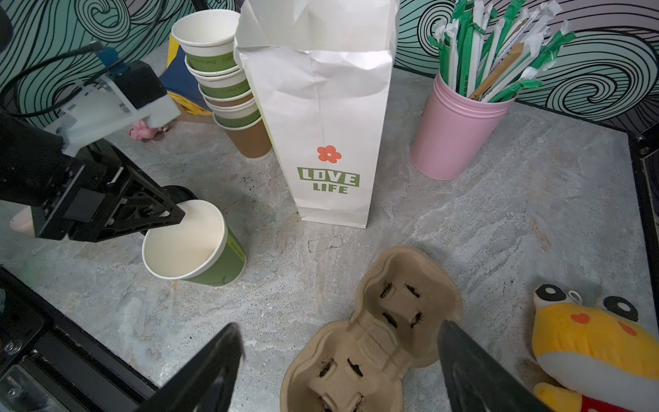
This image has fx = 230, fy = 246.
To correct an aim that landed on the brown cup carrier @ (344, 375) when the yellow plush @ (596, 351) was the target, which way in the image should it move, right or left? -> right
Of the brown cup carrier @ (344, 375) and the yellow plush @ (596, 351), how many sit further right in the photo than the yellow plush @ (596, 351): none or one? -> none
